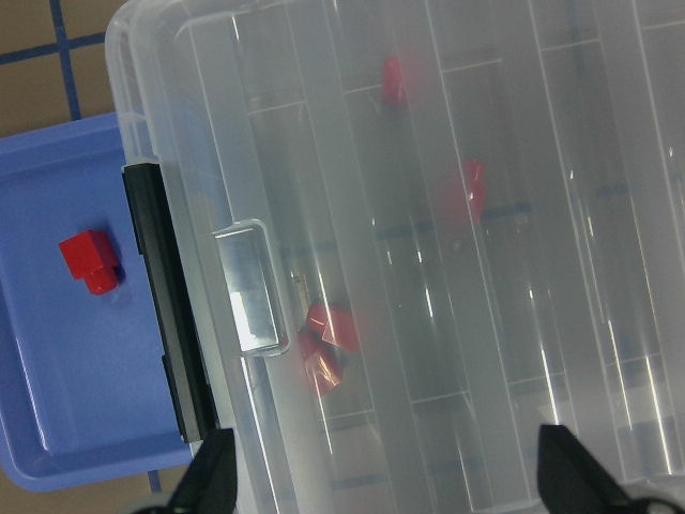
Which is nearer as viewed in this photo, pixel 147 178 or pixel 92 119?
pixel 147 178

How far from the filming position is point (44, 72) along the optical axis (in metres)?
0.47

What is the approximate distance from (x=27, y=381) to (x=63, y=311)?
3.11 inches

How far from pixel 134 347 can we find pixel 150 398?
0.173ft

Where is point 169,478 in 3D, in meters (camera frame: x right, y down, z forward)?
(-0.174, 0.217, 0.490)

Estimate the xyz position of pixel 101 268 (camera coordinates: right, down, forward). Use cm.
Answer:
(-22.3, 0.8, 45.4)

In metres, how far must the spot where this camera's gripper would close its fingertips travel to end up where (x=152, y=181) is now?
0.21

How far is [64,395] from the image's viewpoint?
48.7 centimetres

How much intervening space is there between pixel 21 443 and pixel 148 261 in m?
0.32

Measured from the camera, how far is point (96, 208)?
0.48m

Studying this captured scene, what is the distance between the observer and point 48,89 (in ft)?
1.55

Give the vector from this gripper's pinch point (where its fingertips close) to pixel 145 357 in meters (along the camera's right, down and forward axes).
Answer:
(-0.207, 0.038, 0.323)

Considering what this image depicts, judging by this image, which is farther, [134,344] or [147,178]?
[134,344]

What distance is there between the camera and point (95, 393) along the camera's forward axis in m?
0.49

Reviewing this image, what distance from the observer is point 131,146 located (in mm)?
298

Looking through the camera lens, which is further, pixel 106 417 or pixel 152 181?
pixel 106 417

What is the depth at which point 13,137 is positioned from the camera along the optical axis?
1.489 feet

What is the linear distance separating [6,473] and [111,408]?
0.11 meters

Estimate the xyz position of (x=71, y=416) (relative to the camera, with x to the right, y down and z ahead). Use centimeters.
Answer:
(-27.0, 15.5, 48.8)

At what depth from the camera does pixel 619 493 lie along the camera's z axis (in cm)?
11.0

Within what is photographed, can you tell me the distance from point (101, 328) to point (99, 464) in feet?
0.43

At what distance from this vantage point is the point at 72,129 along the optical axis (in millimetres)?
450

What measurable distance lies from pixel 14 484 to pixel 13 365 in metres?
0.12

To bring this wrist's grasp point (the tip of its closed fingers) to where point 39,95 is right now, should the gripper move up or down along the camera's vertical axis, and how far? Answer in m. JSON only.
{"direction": "up", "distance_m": 0.214}
